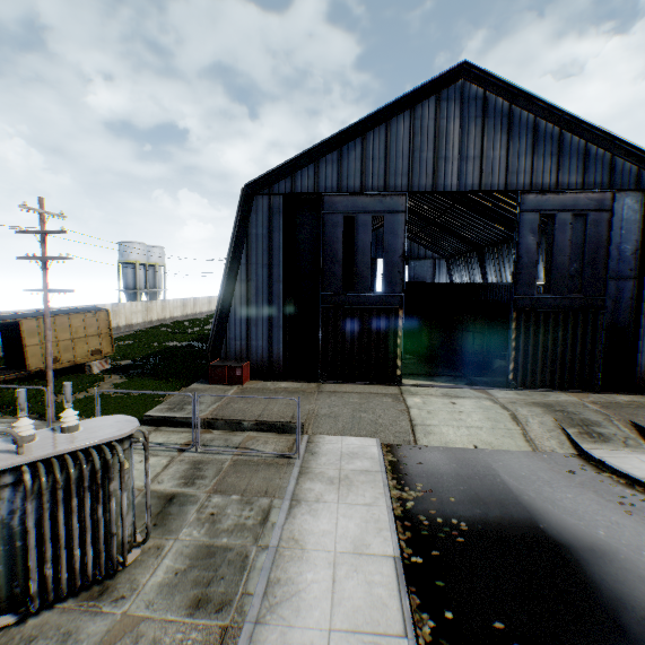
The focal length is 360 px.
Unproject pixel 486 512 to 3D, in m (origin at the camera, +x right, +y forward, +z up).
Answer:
(4.54, 10.23, -5.26)

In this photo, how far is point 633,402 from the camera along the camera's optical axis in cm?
1803

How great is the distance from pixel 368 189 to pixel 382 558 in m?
17.0

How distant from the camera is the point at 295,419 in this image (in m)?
15.0

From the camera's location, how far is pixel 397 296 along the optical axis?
19899 millimetres

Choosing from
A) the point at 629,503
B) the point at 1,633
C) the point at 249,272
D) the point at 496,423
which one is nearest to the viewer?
the point at 1,633

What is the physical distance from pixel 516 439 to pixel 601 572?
22.0 feet

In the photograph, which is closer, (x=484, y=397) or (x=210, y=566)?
(x=210, y=566)

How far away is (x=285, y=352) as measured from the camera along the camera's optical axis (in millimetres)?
20686

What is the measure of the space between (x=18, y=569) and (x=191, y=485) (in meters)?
4.73

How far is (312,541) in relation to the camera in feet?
28.3

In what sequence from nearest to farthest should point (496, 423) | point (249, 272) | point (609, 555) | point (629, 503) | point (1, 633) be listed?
point (1, 633)
point (609, 555)
point (629, 503)
point (496, 423)
point (249, 272)

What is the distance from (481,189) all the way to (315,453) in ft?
51.9

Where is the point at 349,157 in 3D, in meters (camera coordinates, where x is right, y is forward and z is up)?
(1.45, 19.50, 8.97)

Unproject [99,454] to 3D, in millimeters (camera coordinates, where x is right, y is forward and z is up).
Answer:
(-4457, 7195, -2636)

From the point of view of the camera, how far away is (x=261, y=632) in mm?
6373

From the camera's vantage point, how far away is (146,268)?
59597 millimetres

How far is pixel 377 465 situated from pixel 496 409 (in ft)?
24.6

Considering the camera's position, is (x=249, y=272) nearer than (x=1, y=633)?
No

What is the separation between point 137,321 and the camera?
47.1 meters

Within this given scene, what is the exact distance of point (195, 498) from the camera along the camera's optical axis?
10.2 metres

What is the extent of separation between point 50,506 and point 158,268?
63241mm

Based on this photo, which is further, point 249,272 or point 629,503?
point 249,272
